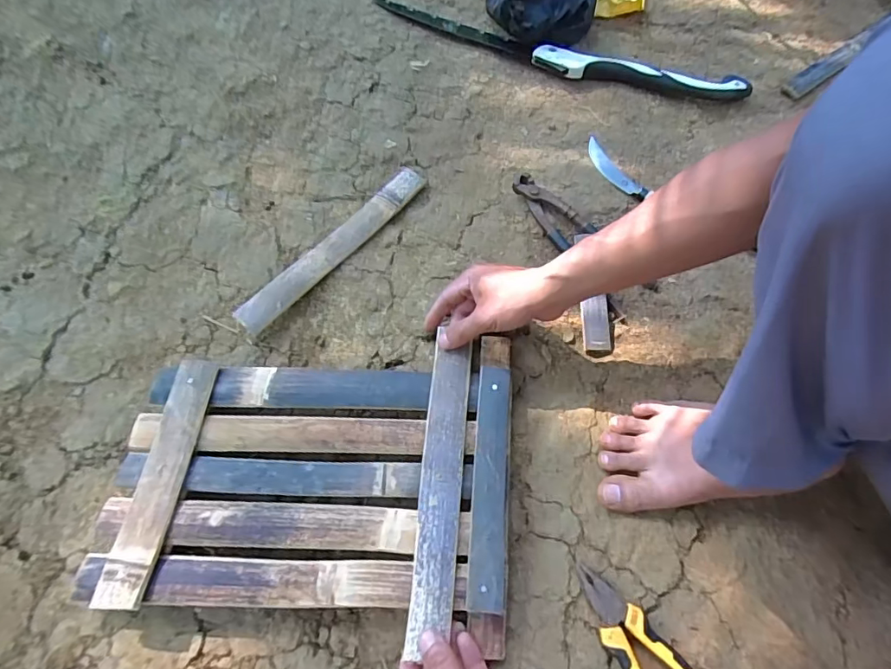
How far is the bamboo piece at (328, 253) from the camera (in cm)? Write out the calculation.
Endpoints: (242, 326), (421, 175)
True size ≈ 27.6 cm
Size in pixels = √((421 − 242)² + (326 − 175)²) = 234 px
Focal length ≈ 500 px
Distance from the camera = focal length × true size ÷ size in pixels = 500 × 27.6 ÷ 234 = 59.0 cm
